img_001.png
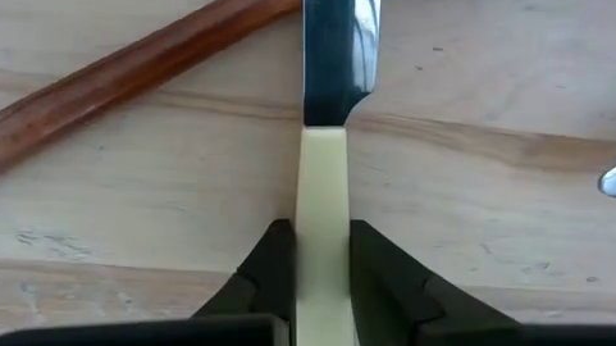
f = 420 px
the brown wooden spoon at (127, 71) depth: 9 centimeters
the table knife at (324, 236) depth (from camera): 9 centimeters
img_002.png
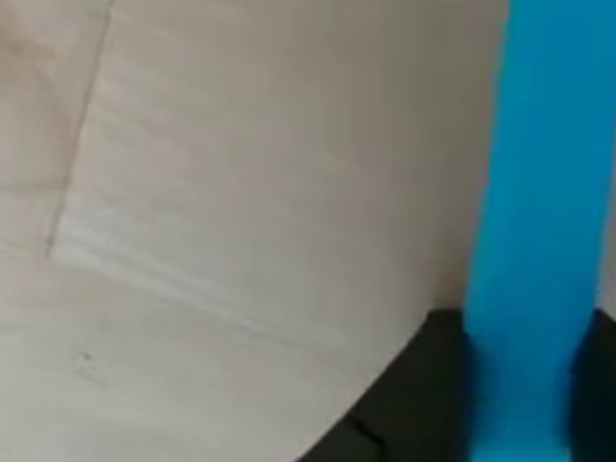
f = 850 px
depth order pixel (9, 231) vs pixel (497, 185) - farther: pixel (9, 231)
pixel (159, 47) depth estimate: 10 centimeters
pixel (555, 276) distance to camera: 9 centimeters
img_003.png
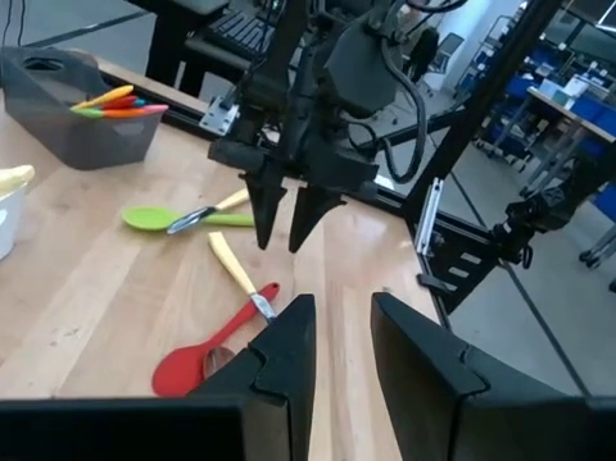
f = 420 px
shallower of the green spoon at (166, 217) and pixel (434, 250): the green spoon at (166, 217)
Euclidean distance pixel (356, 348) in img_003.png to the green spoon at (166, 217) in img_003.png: 28 centimeters
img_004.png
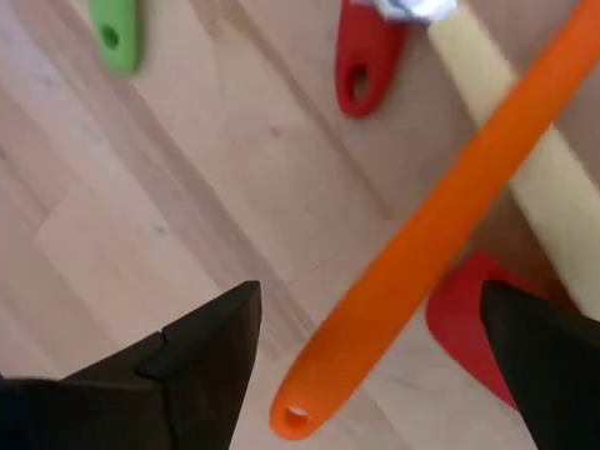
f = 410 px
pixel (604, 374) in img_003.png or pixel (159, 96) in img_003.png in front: pixel (159, 96) in img_003.png
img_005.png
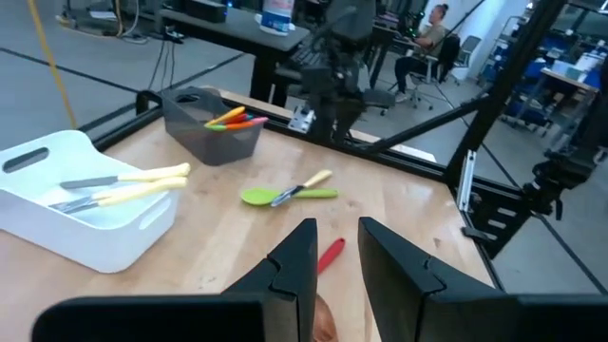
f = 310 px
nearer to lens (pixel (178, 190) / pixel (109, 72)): pixel (178, 190)
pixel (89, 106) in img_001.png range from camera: 9 centimeters
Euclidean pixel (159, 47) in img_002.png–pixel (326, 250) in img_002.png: 3 centimeters
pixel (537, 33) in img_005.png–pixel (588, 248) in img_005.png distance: 276 centimeters
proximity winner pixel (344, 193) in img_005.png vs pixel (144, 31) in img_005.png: pixel (344, 193) in img_005.png
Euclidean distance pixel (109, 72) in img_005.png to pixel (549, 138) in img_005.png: 613 centimeters
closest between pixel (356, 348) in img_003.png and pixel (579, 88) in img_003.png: pixel (356, 348) in img_003.png
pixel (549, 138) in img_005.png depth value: 486 centimeters
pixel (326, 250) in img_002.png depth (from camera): 11 centimeters
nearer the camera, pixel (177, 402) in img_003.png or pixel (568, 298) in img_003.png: pixel (177, 402) in img_003.png
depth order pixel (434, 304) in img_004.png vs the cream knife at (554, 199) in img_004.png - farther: pixel (434, 304) in img_004.png
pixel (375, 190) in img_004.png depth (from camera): 12 centimeters
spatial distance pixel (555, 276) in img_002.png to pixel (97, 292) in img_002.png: 6 centimeters
